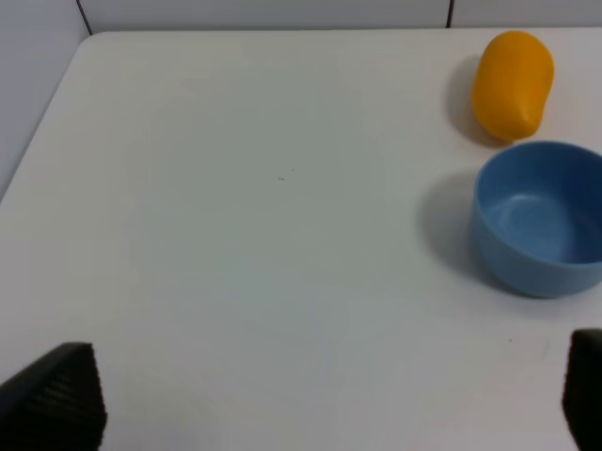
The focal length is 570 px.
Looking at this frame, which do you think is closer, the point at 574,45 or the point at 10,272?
the point at 10,272

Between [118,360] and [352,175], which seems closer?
[118,360]

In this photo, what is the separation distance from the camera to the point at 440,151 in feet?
1.67

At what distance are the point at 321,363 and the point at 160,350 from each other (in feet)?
0.37

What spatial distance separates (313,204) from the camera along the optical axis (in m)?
0.47

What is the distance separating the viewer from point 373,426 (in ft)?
1.19

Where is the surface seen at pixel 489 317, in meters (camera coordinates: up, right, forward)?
(-0.063, 0.130, 0.407)

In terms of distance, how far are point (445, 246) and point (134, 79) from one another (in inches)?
14.00

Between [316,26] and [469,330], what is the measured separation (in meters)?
0.37

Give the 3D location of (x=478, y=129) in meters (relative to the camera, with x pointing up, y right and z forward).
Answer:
(0.091, 0.157, 0.522)

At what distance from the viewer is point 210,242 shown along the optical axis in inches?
17.88

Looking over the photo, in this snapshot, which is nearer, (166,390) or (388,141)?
(166,390)

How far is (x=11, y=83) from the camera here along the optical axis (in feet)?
1.67

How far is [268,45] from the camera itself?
0.61m

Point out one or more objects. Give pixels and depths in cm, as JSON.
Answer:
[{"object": "blue bowl", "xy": [541, 216], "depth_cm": 45.0}]

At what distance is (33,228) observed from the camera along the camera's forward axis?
0.47m

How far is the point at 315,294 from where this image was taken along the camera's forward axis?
16.63 inches

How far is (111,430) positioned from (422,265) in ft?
0.81
